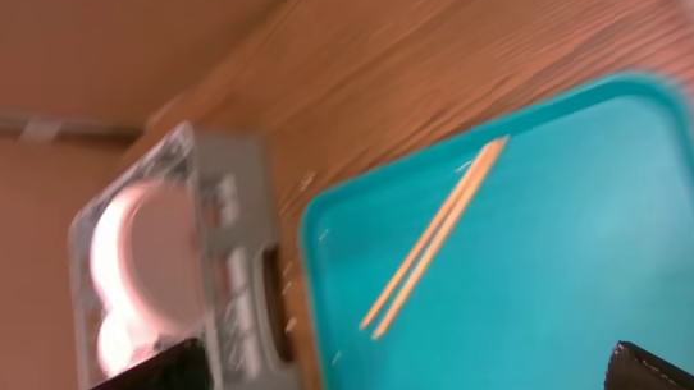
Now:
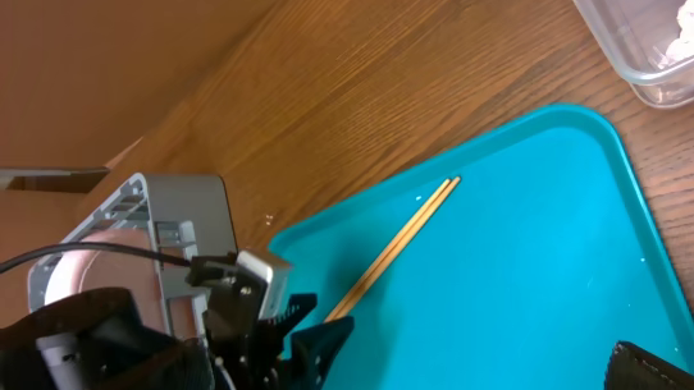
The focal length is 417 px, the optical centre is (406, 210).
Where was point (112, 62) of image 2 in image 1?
[161, 13]
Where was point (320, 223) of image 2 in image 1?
[361, 186]
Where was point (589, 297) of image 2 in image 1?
[644, 276]
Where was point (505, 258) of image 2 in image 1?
[554, 232]
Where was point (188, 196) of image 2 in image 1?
[230, 152]
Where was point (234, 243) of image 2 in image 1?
[272, 202]
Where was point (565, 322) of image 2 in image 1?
[614, 301]
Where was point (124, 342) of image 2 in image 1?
moved
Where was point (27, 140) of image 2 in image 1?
[77, 89]
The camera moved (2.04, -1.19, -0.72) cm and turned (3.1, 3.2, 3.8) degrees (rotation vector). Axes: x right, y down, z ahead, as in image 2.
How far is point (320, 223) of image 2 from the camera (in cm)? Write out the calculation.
Match in image 1: (361, 186)
Lens distortion: small
Corrected for the turn = (361, 186) rotated by (-3.1, -3.2, -3.8) degrees = (337, 212)
Shift in x = 337 - 320 = 17 px
Pixels from centre = 337 - 406 = -69 px
Depth = (focal length * move right - pixels from centre * move ahead) / shift = (417 * 2.04 - (-69) * (-0.72)) / 17 = (850.68 - 49.68) / 17 = 801 / 17 = 47.1 cm
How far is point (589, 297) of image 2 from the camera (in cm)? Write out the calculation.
Match in image 1: (644, 276)
Lens distortion: small
Corrected for the turn = (644, 276) rotated by (-3.1, -3.2, -3.8) degrees = (620, 282)
Shift in x = 620 - 589 = 31 px
Pixels from centre = 620 - 406 = 214 px
Depth = (focal length * move right - pixels from centre * move ahead) / shift = (417 * 2.04 - 214 * (-0.72)) / 31 = (850.68 - (-154.08)) / 31 = 1004.76 / 31 = 32.4 cm
